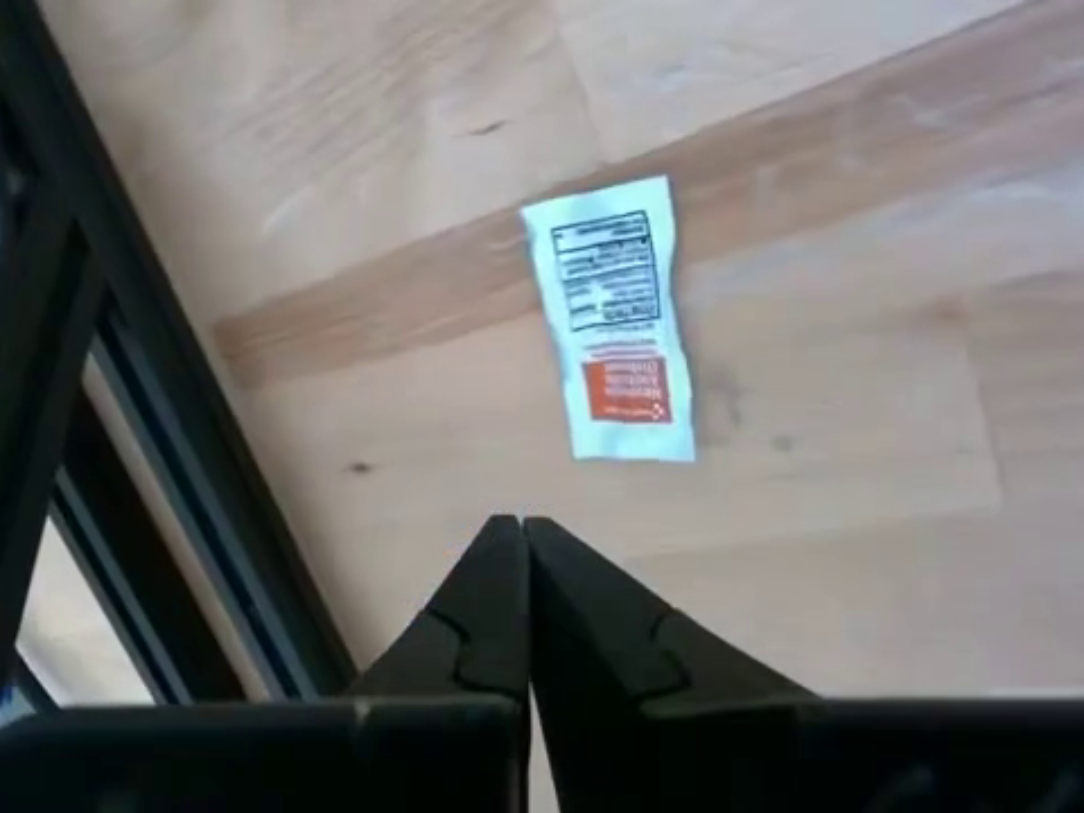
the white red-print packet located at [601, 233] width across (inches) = 1.1
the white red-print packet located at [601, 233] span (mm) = 64
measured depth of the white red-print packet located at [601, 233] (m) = 0.160
